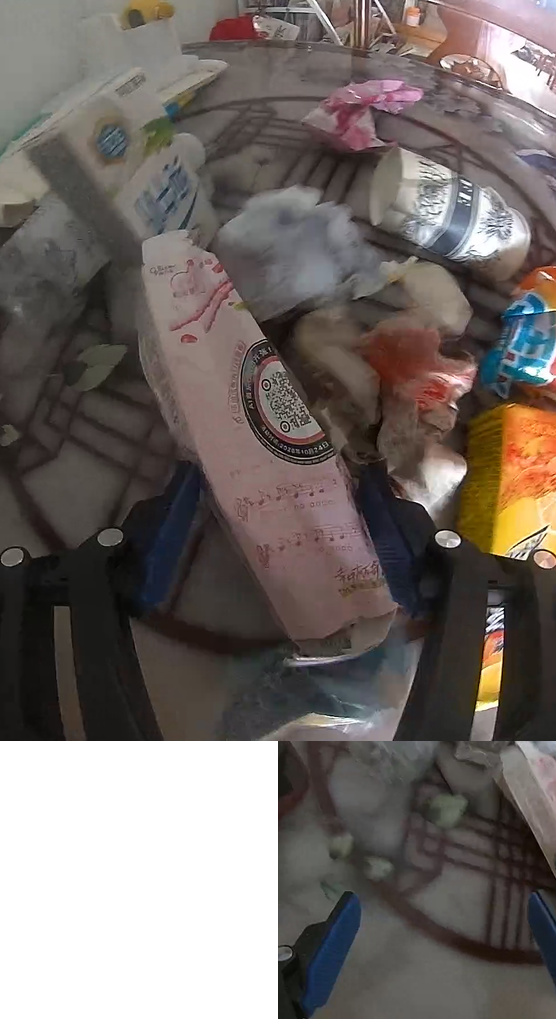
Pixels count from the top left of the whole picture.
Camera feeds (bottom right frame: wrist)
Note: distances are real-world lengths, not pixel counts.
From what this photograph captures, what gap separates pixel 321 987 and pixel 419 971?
0.115 metres

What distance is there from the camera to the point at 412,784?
215 mm

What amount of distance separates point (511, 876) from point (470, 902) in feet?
0.148

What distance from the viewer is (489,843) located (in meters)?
0.226

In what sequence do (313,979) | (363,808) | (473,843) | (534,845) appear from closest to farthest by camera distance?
(313,979) < (363,808) < (473,843) < (534,845)

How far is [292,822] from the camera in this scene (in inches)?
7.10

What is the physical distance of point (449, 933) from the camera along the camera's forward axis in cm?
20.1

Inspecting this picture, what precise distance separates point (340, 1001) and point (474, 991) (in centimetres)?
9.5

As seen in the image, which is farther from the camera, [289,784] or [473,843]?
[473,843]

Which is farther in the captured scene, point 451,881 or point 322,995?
point 451,881

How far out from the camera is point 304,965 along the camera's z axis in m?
0.081

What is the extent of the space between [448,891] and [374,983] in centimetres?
8.4

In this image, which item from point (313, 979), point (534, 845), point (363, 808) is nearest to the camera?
point (313, 979)

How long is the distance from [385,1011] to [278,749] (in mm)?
197

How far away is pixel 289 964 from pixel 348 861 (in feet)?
0.382

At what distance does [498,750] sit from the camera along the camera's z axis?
0.214 meters

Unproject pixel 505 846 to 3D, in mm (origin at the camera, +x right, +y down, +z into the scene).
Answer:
(75, -28, 231)

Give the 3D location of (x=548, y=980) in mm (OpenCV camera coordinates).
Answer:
(110, 92, 219)

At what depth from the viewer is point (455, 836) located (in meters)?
0.218

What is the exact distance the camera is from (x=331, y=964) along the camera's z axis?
0.093 m

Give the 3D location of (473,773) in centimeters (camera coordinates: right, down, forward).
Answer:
(5.0, -9.4, 23.6)

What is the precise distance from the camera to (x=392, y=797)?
20.7 centimetres
